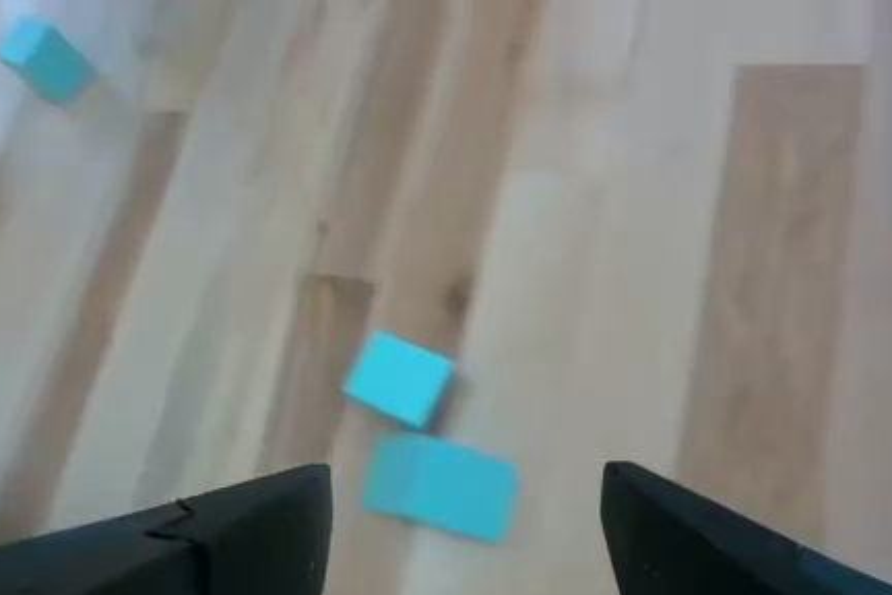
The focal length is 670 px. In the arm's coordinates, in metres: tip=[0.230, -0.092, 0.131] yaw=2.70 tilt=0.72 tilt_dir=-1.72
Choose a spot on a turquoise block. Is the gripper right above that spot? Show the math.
Turquoise block: at (36, 50)
Spot straight below the gripper: (534, 557)
Error right in the picture ≈ -0.251 m
Error up in the picture ≈ 0.275 m
Picture right, in the arm's axes = (cos(yaw), sin(yaw)) = (cos(2.70), sin(2.70)) = (-0.904, 0.427)
Picture up, in the arm's axes = (-sin(yaw), cos(yaw)) = (-0.427, -0.904)
Move = error right * picture right + error up * picture up = -0.251 * (-0.904, 0.427) + 0.275 * (-0.427, -0.904) = (0.109, -0.356) m
Target = tip + move = (0.230, -0.092) + (0.109, -0.356) = (0.339, -0.448) m
Length of the move = sqrt(0.109^2 + (-0.356)^2) = 0.372 m
Lined up (within 0.02 m)? 0.372 >= 0.02, so no
